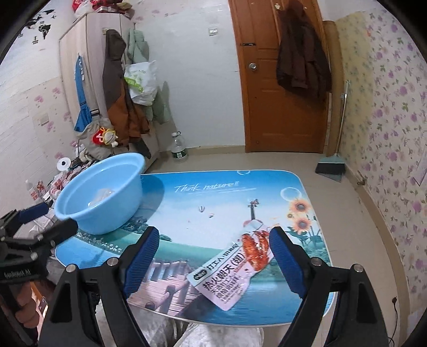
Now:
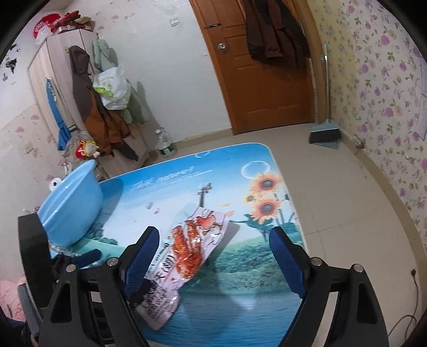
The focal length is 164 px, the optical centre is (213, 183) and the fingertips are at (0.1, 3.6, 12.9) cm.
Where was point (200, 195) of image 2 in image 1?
[250, 208]
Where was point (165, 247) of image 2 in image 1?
[234, 247]
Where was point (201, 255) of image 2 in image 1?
[267, 255]
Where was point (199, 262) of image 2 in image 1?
[266, 259]
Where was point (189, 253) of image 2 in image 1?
[259, 253]
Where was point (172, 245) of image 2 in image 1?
[242, 246]
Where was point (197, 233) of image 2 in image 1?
[266, 240]
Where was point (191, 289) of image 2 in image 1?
[254, 278]
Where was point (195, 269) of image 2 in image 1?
[263, 264]
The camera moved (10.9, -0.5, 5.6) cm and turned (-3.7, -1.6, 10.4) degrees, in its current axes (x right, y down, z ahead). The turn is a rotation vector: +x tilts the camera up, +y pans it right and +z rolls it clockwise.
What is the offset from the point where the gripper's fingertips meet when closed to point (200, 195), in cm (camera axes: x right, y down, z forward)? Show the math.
Same point in image 1: (250, 208)
Lens distortion: small
With the camera's turn undone = (250, 208) rotated by (3.7, 1.6, -10.4) degrees = (258, 190)
Disparity in x = 258 − 200 = 58 px
Pixels from centre = 258 − 213 = 45 px
Depth = (focal length × move right − pixels from centre × move ahead) / disparity = (164 × 10.9 − 45 × 5.6) / 58 = (1787.6 − 252) / 58 = 1535.6 / 58 = 26.5 cm
Right of the camera ≈ -2.2 cm
Down from the camera ≈ 2.1 cm
From the fingertips = (right, down, depth) − fingertips = (-2.2, 2.1, 26.5) − (0.1, 3.6, 12.9) = (-2.3, -1.5, 13.6) cm
Would the fingertips close on that exact spot? no
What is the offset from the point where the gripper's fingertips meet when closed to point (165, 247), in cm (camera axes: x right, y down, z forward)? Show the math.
Same point in image 1: (234, 247)
Lens distortion: too large to triangulate
Depth ≈ 17.4 cm
Right of the camera ≈ -5.6 cm
Down from the camera ≈ 7.5 cm
From the fingertips = (right, down, depth) − fingertips = (-5.6, 7.5, 17.4) − (0.1, 3.6, 12.9) = (-5.7, 3.9, 4.5) cm
Would the fingertips close on that exact spot? no
